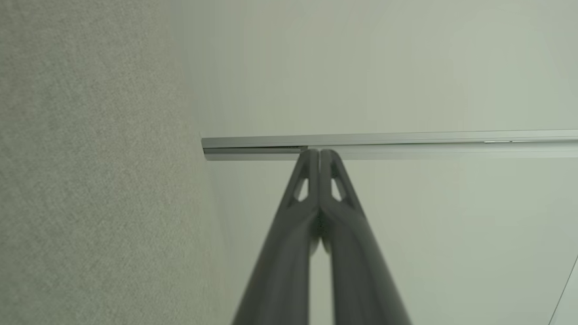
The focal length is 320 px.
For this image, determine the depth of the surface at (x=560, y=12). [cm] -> 55.2
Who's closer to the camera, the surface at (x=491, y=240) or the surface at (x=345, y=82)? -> surface at (x=345, y=82)
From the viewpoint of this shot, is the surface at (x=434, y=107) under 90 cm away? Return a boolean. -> true
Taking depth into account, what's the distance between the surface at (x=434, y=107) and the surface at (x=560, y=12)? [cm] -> 31.1
